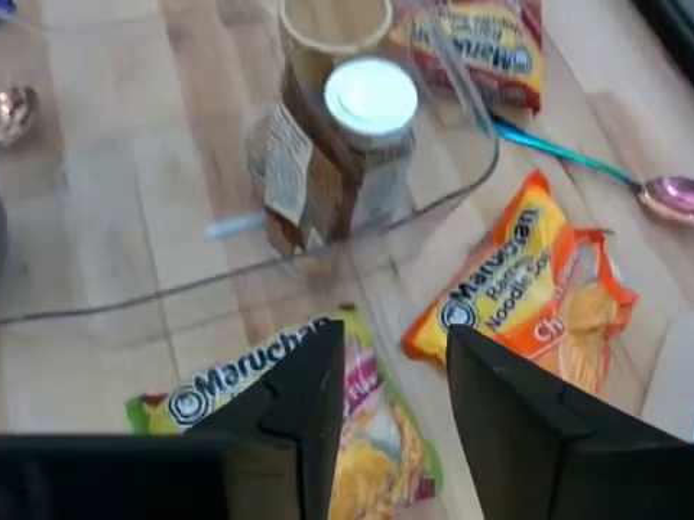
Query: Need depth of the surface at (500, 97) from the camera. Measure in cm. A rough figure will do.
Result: 35cm.
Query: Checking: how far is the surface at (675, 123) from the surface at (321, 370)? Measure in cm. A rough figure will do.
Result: 42cm.
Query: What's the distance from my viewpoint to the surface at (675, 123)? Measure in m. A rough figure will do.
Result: 0.37m.
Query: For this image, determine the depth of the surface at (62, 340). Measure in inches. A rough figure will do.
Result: 11in.
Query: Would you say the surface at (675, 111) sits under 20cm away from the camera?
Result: No.
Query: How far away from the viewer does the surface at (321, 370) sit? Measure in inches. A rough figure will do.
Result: 3in.
